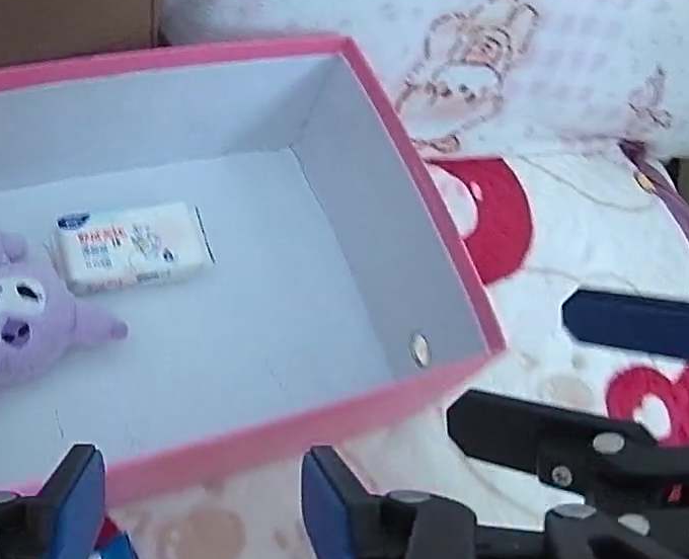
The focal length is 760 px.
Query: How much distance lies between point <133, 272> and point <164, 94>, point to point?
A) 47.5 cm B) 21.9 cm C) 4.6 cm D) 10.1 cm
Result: D)
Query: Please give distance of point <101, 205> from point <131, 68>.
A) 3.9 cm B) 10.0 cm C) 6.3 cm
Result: B)
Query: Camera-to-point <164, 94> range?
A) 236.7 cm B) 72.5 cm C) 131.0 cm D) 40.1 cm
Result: D)
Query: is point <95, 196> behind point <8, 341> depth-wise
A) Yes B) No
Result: A)
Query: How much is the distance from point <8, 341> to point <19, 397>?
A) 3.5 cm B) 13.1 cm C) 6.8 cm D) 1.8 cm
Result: A)
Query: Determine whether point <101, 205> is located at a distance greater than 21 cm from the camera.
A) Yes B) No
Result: A)
